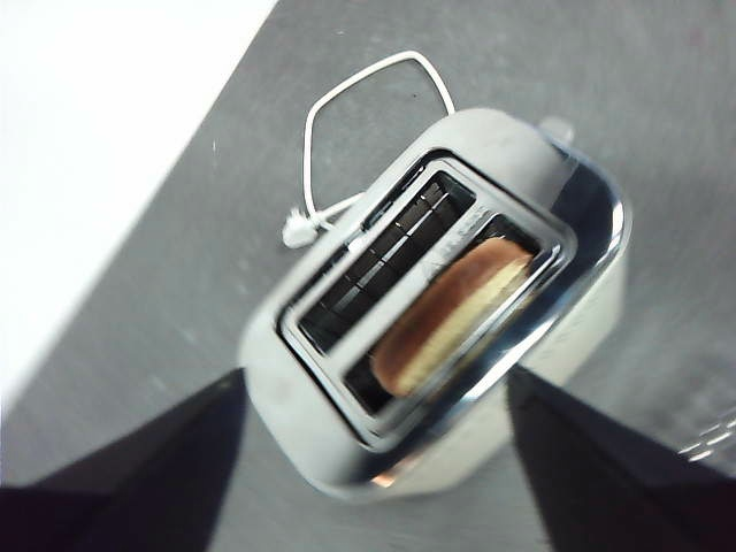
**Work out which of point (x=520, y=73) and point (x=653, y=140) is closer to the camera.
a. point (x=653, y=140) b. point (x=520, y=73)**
a

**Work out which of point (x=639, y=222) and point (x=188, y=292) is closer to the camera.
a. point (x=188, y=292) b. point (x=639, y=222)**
b

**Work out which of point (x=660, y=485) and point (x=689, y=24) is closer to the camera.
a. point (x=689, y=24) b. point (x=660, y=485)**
b

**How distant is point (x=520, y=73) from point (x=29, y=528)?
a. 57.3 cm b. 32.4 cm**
a

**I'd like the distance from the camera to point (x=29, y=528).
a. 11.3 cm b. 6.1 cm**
b

